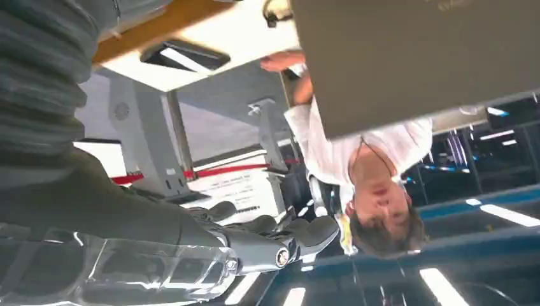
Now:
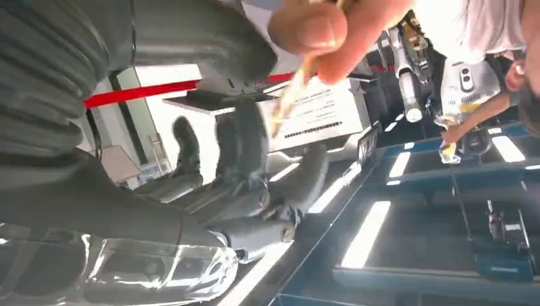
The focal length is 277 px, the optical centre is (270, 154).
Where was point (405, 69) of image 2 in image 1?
[314, 175]
